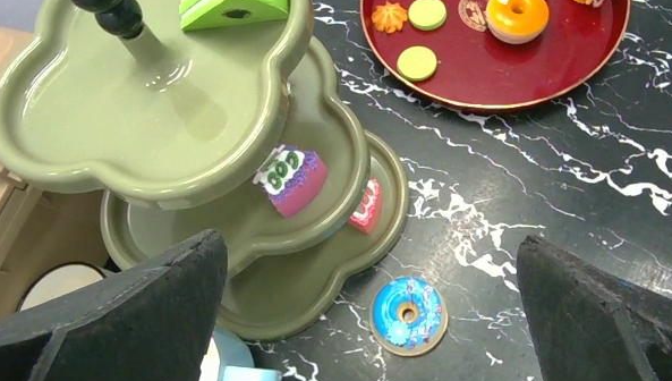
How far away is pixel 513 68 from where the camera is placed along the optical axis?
1.735 ft

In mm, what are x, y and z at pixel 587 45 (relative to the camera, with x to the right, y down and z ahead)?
(282, -162, 520)

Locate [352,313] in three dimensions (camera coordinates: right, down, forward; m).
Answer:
(0.018, 0.118, 0.472)

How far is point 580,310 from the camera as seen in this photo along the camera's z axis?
0.325ft

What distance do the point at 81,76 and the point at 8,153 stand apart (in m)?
0.064

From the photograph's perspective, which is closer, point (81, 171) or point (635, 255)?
point (81, 171)

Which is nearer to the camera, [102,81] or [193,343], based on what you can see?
[193,343]

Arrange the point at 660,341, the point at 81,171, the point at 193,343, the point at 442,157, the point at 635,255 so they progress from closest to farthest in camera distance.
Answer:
1. the point at 660,341
2. the point at 193,343
3. the point at 81,171
4. the point at 635,255
5. the point at 442,157

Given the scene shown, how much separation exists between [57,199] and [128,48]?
0.202 meters

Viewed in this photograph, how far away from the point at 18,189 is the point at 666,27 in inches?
25.45

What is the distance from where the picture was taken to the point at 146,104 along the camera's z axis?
0.979 feet

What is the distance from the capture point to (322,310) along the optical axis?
0.469 m

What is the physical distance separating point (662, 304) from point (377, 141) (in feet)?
1.427

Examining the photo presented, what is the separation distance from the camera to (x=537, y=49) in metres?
0.532

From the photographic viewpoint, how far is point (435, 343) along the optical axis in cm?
43.2

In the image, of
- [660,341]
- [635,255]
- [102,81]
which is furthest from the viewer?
[635,255]

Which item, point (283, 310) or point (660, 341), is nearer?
point (660, 341)

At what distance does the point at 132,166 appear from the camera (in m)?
0.280

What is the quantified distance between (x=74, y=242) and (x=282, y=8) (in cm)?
31.7

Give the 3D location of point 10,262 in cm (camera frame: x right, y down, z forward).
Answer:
(-25.4, 5.6, 40.5)

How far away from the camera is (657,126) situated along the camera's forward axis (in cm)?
47.5

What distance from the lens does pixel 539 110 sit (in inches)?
20.02
